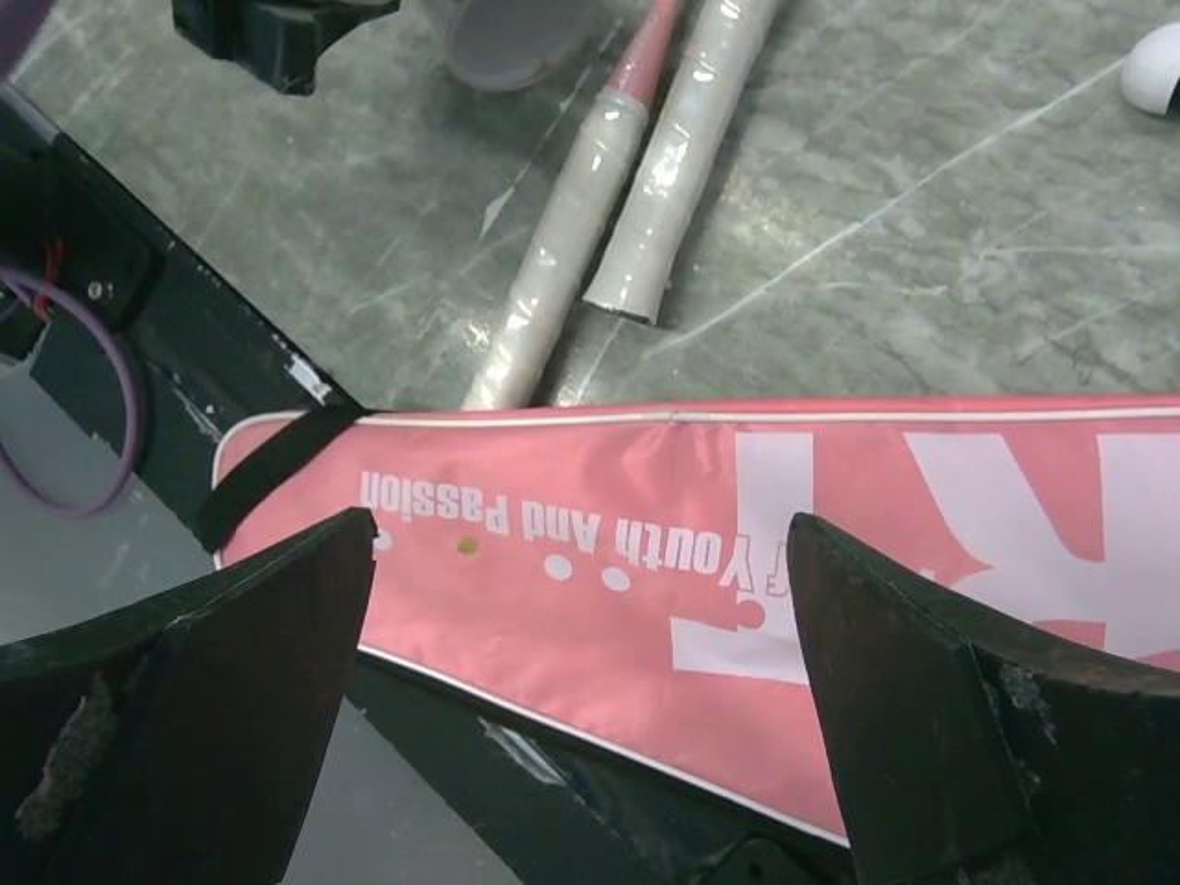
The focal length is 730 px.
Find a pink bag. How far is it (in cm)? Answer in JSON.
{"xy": [583, 561], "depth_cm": 28.5}
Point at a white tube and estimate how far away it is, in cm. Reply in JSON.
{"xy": [731, 28], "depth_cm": 27.0}
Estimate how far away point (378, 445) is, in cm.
30.1
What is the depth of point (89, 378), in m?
0.411
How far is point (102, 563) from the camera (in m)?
0.413
